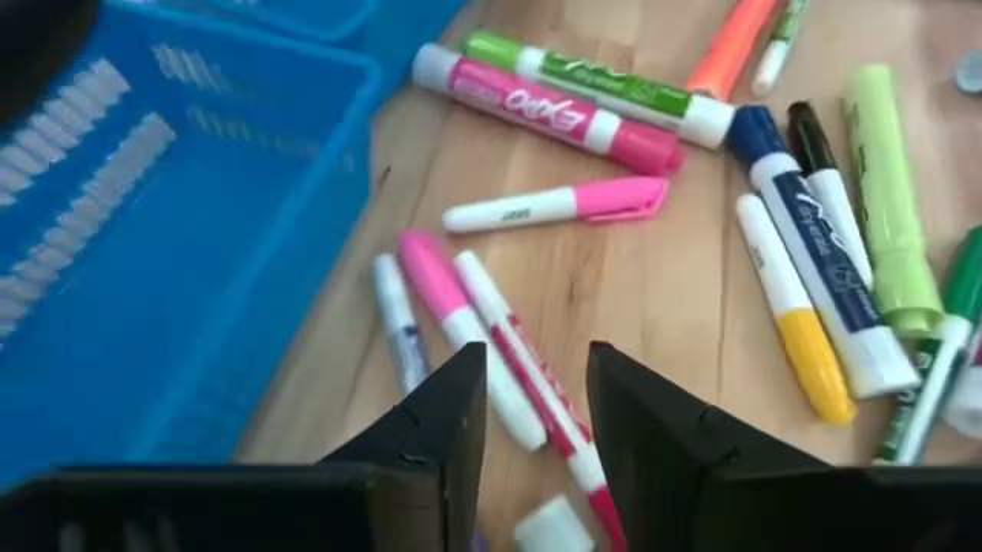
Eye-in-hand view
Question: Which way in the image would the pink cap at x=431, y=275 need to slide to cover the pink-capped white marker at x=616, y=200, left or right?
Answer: right

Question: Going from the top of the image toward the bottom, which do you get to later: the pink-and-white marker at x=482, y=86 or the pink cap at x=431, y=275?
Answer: the pink cap

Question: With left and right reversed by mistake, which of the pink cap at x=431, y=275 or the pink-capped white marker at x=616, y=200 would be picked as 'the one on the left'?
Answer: the pink-capped white marker

